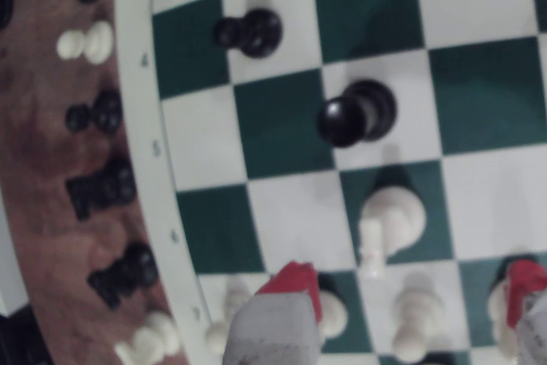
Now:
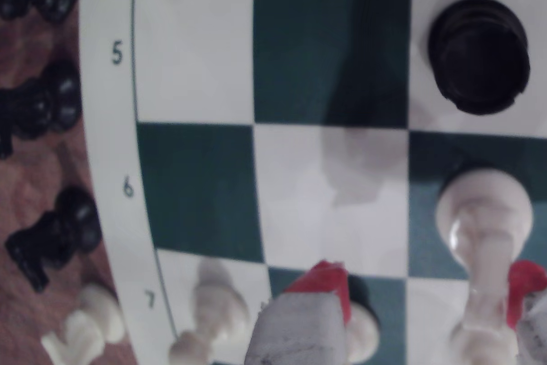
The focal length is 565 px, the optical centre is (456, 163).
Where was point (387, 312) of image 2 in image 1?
[349, 295]
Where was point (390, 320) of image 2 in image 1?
[352, 301]
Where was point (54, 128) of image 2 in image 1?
[118, 203]
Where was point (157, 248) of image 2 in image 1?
[198, 275]
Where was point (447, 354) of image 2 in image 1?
[397, 324]
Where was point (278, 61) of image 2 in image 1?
[256, 140]
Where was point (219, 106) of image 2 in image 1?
[226, 173]
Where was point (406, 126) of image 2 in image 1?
[335, 168]
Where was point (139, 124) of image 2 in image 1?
[177, 193]
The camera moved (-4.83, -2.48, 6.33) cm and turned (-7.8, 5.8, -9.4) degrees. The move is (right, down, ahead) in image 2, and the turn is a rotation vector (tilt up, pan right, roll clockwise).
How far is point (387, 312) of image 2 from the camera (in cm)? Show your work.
Same point in image 1: (349, 295)
Lens distortion: too large to triangulate
Depth ~ 14.0 cm
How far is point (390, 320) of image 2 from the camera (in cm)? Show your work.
Same point in image 1: (352, 301)
Lens distortion: too large to triangulate
Depth ~ 14.1 cm
